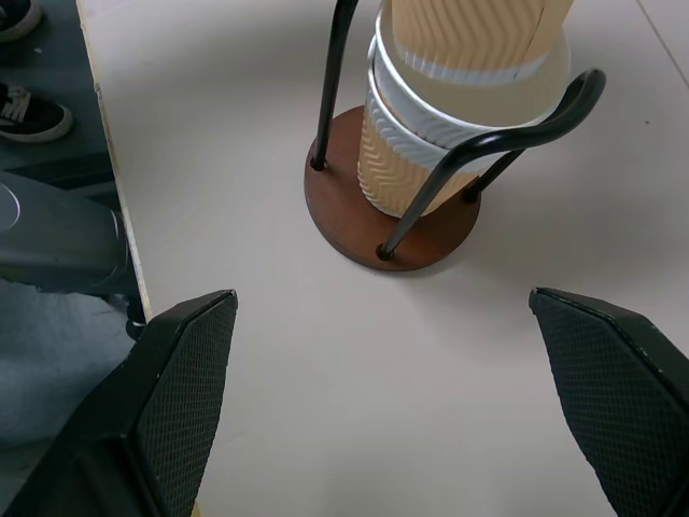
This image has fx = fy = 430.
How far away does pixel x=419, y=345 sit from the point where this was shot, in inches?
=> 9.3 in
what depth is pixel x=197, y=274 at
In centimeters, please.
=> 23.4 cm
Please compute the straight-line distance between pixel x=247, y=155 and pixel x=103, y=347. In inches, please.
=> 29.5 in
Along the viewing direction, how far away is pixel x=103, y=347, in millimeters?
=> 836 mm
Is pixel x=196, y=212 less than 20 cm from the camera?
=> No
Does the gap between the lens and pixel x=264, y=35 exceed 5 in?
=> Yes
